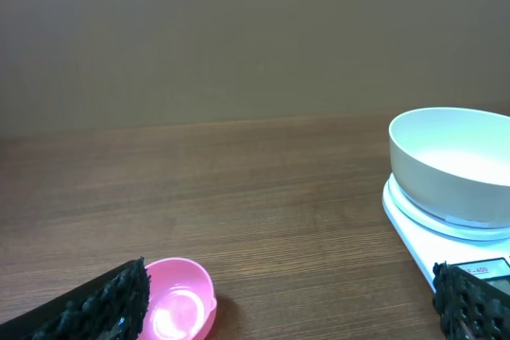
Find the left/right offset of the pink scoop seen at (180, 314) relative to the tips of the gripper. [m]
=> 0.093 metres left
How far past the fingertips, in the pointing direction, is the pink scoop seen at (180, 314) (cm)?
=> 9.7 centimetres
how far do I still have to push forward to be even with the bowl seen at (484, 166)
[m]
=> 0.253 metres
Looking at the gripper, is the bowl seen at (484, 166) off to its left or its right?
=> Right
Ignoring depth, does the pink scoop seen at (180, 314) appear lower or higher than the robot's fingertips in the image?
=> Lower
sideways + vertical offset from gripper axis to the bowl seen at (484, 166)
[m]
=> 0.219 metres right; 0.080 metres down
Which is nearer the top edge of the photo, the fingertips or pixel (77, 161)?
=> Pixel (77, 161)
